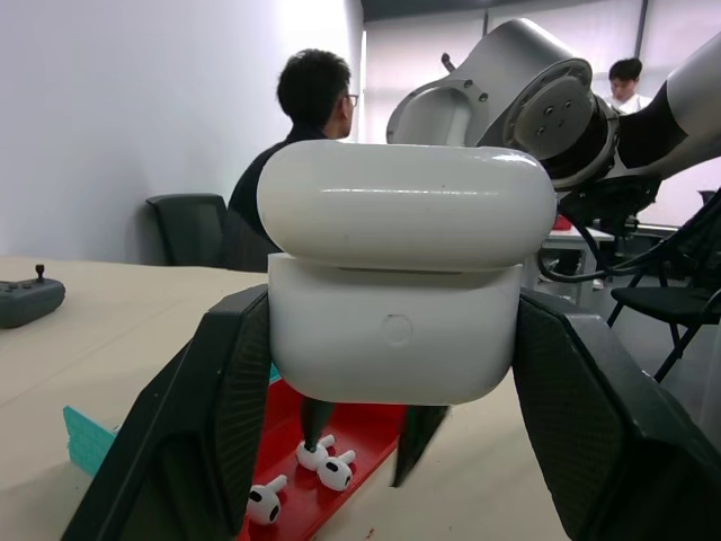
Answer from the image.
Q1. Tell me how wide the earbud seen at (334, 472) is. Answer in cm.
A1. 2.0 centimetres.

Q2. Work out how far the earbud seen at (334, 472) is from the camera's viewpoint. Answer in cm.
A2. 27.0 centimetres.

